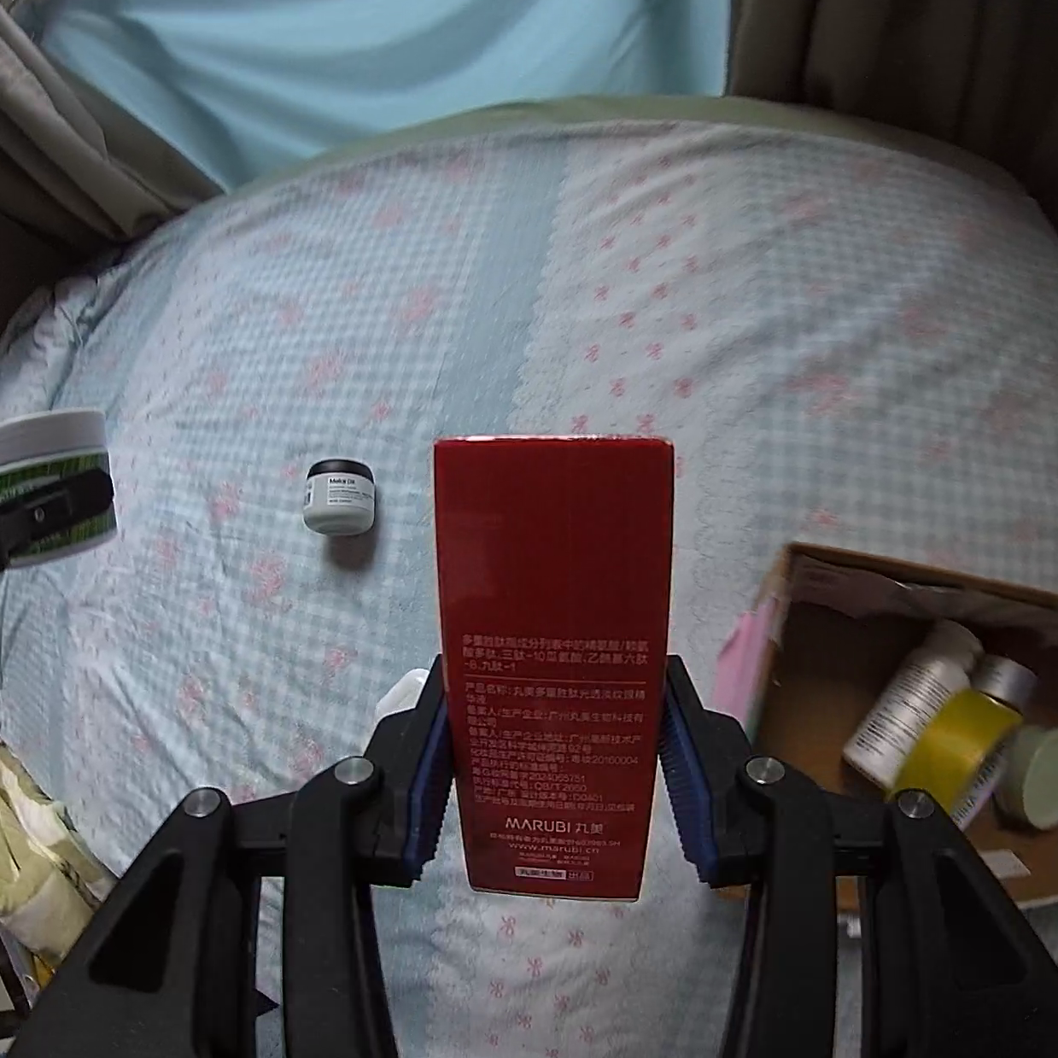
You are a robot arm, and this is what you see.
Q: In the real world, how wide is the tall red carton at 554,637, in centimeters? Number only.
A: 3.9
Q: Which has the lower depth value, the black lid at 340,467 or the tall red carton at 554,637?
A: tall red carton
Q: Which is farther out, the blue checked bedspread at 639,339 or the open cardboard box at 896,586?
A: blue checked bedspread
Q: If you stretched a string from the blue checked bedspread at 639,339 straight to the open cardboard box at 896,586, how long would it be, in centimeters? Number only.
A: 25.7
